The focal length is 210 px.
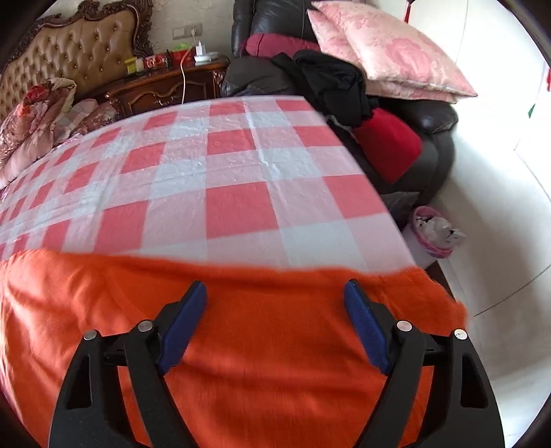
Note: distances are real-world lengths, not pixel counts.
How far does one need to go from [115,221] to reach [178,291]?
0.342ft

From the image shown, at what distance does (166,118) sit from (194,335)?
1.060 feet

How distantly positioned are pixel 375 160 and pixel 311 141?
0.352 metres

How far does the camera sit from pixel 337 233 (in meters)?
0.164

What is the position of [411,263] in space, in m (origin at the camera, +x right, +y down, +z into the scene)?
(0.111, 0.028, 0.151)

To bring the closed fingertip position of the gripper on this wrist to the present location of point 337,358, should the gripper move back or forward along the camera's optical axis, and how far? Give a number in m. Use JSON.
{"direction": "back", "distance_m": 0.029}

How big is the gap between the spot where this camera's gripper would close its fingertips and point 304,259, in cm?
3.1

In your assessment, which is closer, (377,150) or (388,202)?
(377,150)

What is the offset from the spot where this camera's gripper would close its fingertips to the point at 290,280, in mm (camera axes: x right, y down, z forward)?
(7, -5, 1)

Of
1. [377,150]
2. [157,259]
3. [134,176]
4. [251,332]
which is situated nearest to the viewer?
[251,332]

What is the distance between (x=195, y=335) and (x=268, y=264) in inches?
2.67

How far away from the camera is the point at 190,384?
8.6 cm

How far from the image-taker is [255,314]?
0.384 feet

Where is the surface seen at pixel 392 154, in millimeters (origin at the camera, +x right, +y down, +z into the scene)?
(297, -195, 470)

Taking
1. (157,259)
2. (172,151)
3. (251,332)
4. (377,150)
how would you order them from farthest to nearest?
(377,150), (172,151), (157,259), (251,332)

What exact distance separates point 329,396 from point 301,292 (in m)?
0.068

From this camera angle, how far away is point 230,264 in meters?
0.142

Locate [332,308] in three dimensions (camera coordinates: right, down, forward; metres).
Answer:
(0.033, 0.048, 0.120)

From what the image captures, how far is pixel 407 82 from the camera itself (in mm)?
443

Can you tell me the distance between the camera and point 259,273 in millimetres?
132

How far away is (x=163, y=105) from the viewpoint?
71.3cm

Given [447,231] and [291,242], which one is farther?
[447,231]

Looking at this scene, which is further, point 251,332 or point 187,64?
point 187,64

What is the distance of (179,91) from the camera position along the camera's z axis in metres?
0.692

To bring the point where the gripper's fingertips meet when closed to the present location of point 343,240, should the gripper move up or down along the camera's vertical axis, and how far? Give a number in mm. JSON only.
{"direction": "up", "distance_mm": 28}

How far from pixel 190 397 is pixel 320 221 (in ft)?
0.506

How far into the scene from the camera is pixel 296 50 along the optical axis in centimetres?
58.6
